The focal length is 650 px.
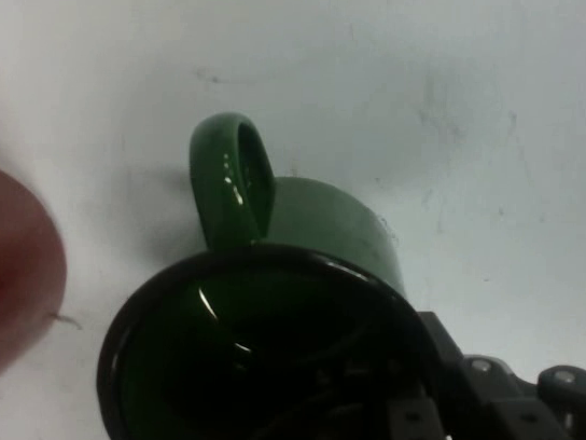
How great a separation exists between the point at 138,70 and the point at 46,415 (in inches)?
5.83

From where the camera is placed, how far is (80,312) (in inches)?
10.46

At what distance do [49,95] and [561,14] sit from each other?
190 mm

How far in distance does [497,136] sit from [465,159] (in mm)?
14

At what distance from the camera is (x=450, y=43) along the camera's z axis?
0.784 feet

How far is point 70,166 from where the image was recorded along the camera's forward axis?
9.95 inches

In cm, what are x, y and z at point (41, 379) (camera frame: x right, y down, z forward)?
(-10.4, 6.6, 27.2)

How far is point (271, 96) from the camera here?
244 mm

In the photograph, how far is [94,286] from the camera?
26.3cm

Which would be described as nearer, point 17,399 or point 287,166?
point 287,166

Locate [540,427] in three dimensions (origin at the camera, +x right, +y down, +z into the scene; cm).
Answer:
(4.0, 3.4, 10.7)

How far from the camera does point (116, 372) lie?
15.6cm

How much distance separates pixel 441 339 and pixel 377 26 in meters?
0.129

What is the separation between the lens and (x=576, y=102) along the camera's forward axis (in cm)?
24.3

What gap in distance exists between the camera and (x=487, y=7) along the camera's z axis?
0.775 ft

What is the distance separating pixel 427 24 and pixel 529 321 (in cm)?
12.4

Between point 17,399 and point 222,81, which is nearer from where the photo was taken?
point 222,81

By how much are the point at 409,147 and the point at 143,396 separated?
0.135m

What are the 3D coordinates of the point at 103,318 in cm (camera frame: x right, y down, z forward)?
(-7.7, 4.0, 26.7)

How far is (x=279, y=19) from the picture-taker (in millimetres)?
239
